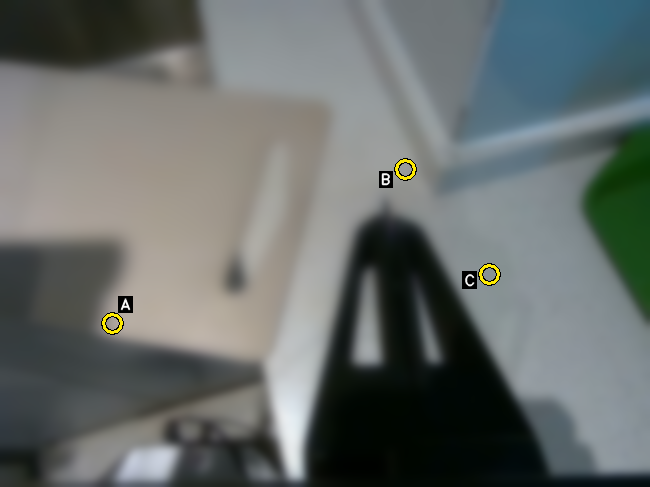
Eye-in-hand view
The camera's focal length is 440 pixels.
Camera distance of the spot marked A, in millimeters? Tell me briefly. About 364 millimeters from the camera.
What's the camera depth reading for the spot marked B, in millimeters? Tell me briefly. I'd estimate 414 millimeters.
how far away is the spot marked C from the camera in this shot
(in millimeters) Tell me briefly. The depth is 360 millimeters.
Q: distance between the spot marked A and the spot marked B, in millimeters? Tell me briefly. Just about 290 millimeters.
